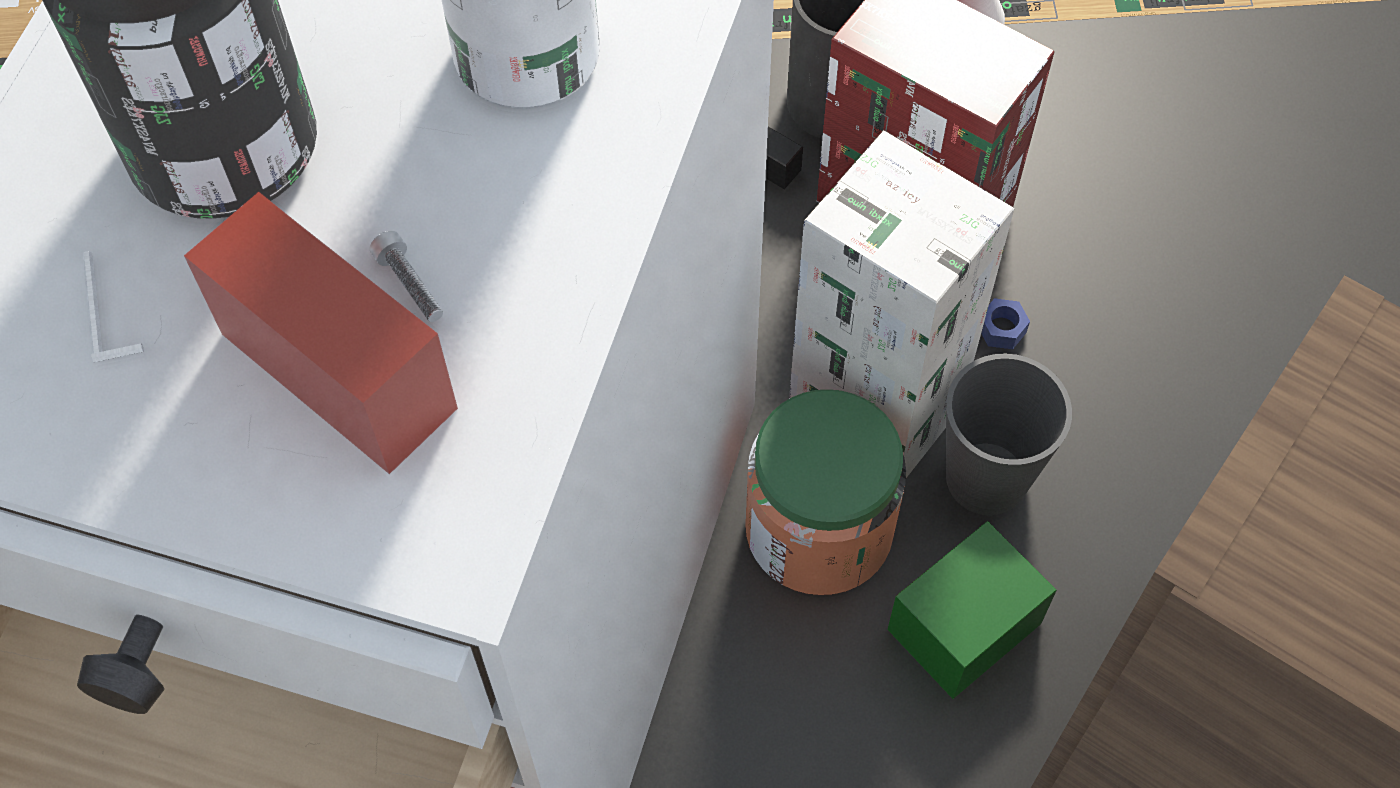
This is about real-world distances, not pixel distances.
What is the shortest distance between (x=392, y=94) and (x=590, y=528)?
172mm

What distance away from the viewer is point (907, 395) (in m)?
0.922

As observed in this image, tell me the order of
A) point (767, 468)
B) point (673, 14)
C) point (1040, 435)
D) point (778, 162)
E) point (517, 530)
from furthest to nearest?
point (778, 162), point (1040, 435), point (767, 468), point (673, 14), point (517, 530)

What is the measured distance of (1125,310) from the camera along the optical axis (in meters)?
1.075

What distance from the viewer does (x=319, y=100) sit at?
638 mm

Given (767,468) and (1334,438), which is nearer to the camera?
(1334,438)

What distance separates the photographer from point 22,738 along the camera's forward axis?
692 mm

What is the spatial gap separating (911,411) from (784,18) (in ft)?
3.639

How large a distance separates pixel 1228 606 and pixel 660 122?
0.891 ft

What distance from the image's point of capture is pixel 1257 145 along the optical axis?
3.715 feet

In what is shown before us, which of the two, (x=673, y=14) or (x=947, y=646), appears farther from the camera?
(x=947, y=646)

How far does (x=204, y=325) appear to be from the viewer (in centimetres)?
59.4

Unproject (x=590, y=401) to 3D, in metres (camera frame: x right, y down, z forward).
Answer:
(-0.036, 0.002, 0.580)

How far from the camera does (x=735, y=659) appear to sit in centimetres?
97.2

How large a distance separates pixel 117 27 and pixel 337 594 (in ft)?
0.597

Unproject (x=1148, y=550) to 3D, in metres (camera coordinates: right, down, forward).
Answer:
(0.253, 0.088, 1.001)

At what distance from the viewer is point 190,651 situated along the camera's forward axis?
0.610 m
